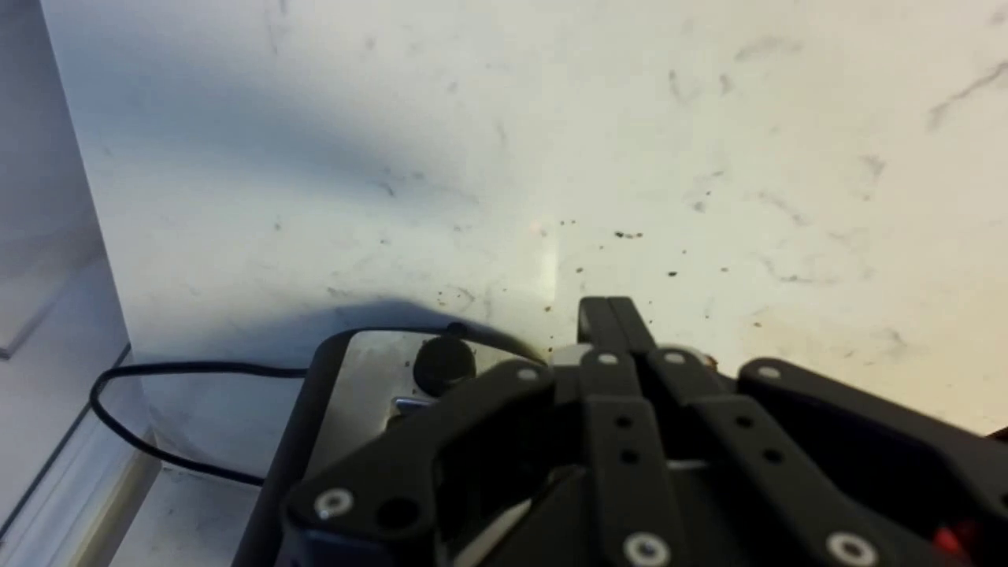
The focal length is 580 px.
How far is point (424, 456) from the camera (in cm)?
9.6
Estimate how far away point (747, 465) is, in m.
0.085
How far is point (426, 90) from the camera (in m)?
0.209
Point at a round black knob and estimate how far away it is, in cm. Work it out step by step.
Position in the image: (446, 361)
Endpoints: (414, 379), (469, 347)
Span in pixels = sqrt((469 - 414)^2 + (379 - 347)^2) = 64 px
Physical span ≈ 2.8 cm
Distance from the camera = focal length * physical span / span in pixels = 580 * 2.8 / 64 = 25.4 cm
